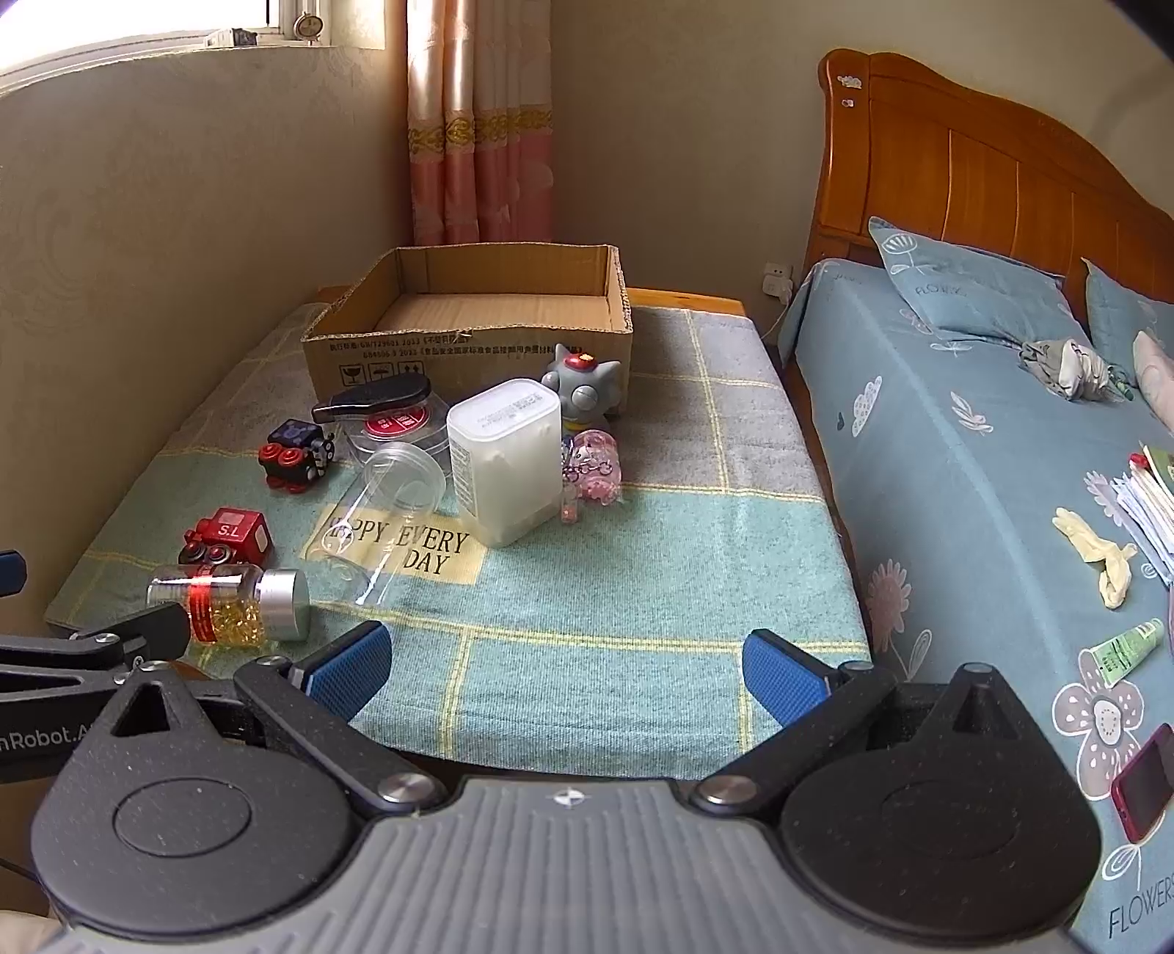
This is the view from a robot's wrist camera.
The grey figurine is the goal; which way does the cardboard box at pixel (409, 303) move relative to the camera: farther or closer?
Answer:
Closer.
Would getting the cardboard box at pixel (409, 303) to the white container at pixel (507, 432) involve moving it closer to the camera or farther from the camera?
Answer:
Closer.
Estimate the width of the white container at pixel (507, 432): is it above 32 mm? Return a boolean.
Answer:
True
